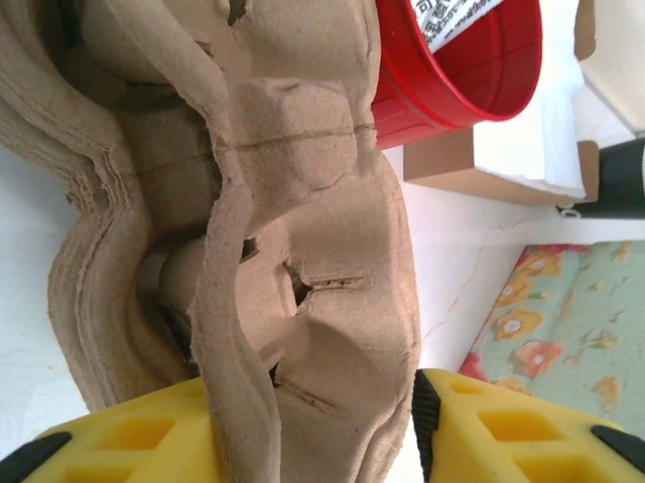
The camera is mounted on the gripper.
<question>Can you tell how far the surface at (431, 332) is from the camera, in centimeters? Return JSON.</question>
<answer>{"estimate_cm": 30.6}</answer>
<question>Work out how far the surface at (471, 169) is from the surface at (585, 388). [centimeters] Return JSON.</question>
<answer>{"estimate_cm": 17.0}</answer>
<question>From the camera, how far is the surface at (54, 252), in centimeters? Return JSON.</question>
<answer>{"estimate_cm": 16.1}</answer>
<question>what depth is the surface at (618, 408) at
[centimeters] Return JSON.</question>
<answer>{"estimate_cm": 24.9}</answer>
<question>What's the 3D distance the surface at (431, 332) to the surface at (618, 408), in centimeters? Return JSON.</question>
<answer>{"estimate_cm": 12.3}</answer>
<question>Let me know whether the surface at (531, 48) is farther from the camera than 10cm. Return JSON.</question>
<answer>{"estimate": true}</answer>
